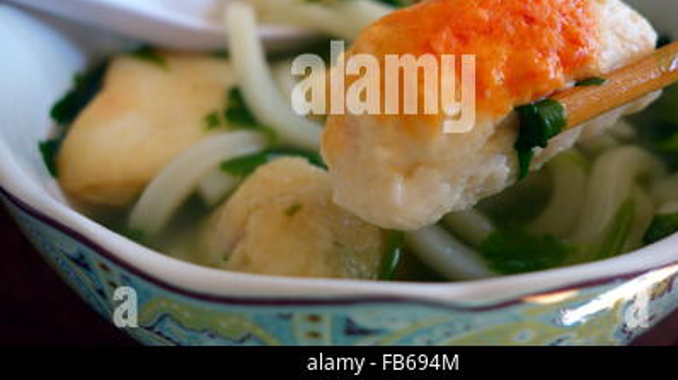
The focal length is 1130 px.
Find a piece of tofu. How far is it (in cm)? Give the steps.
Pixel: (482, 154)
Opposite edges: (336, 201), (622, 4)
Apparent span = sqrt((622 - 336)^2 + (201 - 4)^2) = 347 px
Real span ≈ 5.5 cm
Distance = focal length * real span / apparent span = 1130 * 5.5 / 347 = 17.9 cm
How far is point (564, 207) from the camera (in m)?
0.238
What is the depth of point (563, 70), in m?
0.182
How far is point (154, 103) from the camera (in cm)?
25.2
